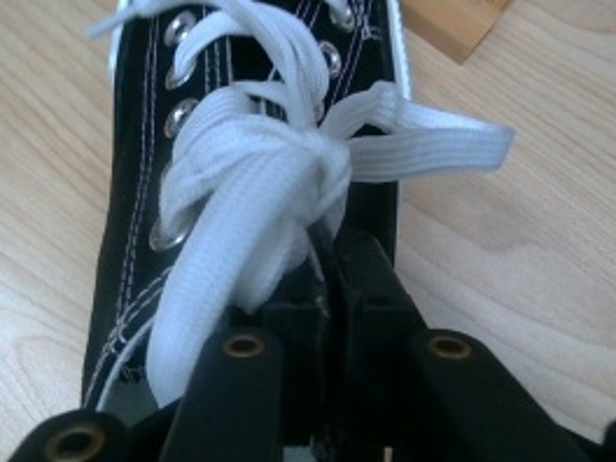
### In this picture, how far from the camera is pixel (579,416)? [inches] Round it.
6 inches

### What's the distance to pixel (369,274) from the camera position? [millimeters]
88 millimeters

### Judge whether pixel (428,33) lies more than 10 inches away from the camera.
No

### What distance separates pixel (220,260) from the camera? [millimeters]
85 millimeters

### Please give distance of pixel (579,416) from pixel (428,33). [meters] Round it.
0.14 meters

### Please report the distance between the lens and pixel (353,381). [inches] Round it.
3 inches

